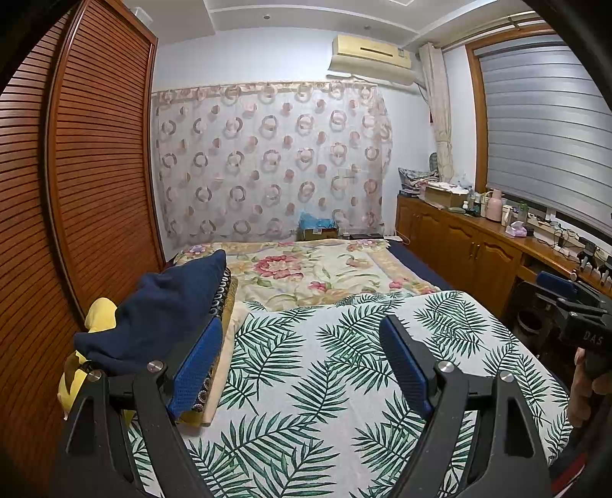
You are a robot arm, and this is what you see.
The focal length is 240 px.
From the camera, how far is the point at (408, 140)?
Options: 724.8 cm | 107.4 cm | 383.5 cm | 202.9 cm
202.9 cm
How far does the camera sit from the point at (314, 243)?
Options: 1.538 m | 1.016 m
1.538 m
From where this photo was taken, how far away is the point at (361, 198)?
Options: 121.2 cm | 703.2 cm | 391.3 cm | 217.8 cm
217.8 cm
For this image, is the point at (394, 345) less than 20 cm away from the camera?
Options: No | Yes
Yes
